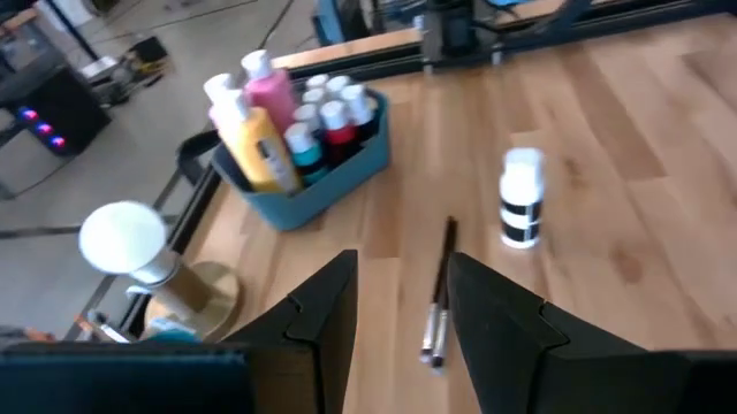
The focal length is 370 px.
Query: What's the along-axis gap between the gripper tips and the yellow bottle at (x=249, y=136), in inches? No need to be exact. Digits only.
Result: 10
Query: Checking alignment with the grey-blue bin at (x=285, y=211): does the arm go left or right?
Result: left
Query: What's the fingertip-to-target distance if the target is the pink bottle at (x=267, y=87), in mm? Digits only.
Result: 349
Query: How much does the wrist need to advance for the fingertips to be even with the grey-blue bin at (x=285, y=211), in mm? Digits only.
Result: 286
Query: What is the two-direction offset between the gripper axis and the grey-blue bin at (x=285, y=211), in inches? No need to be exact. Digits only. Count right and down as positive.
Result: -4, 3
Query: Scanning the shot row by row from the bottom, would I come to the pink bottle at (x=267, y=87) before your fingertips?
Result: no
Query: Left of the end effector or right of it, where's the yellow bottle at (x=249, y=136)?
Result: left
